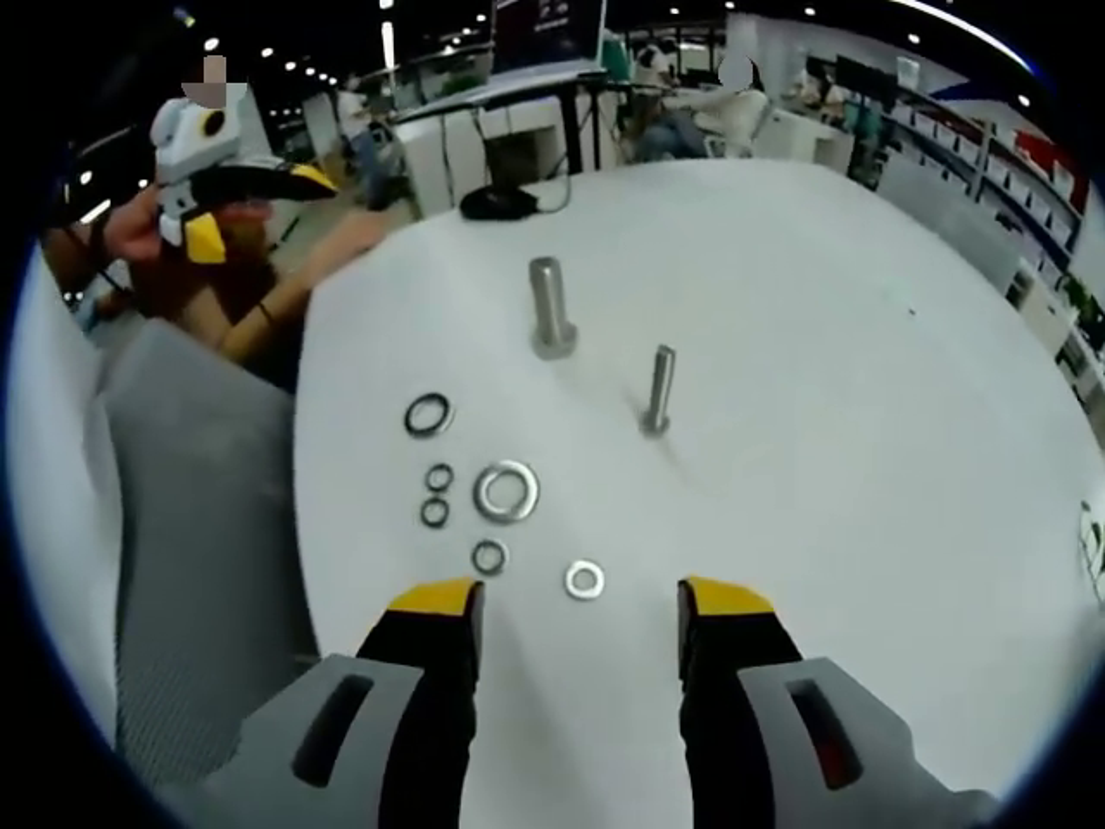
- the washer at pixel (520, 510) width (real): 3.6 centimeters.
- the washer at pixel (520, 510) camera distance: 18.5 centimeters.
